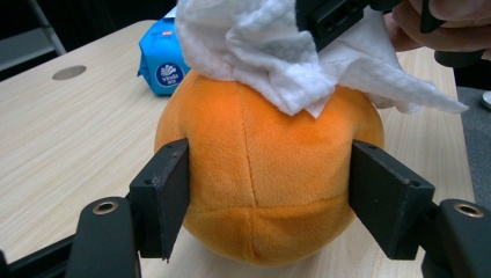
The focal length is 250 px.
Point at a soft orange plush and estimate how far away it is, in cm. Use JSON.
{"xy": [270, 211], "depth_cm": 9.7}
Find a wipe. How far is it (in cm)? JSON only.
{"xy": [255, 57], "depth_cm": 9.1}
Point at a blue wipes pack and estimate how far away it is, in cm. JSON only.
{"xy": [165, 68], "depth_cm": 28.5}
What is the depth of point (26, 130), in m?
0.287
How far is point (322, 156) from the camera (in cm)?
9.3
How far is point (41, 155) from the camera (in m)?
0.252
